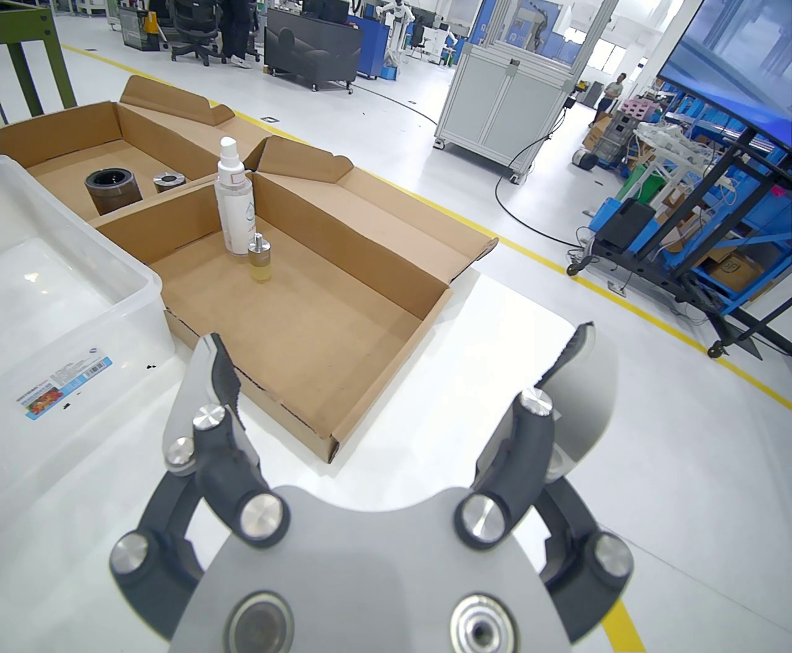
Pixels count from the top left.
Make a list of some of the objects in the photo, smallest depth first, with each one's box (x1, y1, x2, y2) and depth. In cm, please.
1. dark metal cylinder: [85, 168, 142, 215]; 32.2 cm
2. white spray bottle: [215, 137, 256, 256]; 32.9 cm
3. small glass bottle: [248, 232, 271, 283]; 34.3 cm
4. dark metal cylinder: [153, 171, 186, 194]; 38.1 cm
5. cardboard box: [92, 136, 497, 461]; 40.5 cm
6. cardboard box: [0, 75, 270, 221]; 45.2 cm
7. office chair: [168, 0, 226, 67]; 300.1 cm
8. black rolling stand: [264, 9, 363, 94]; 306.4 cm
9. office chair: [410, 17, 425, 59]; 628.4 cm

